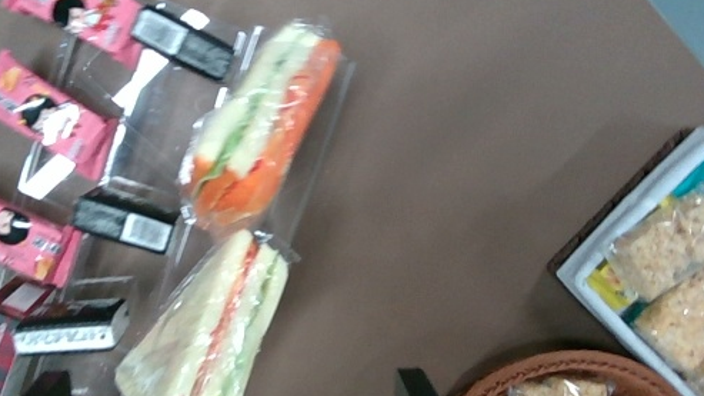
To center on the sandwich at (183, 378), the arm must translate left.
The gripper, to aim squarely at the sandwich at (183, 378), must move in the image down.
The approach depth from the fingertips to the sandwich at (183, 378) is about 15.5 cm.
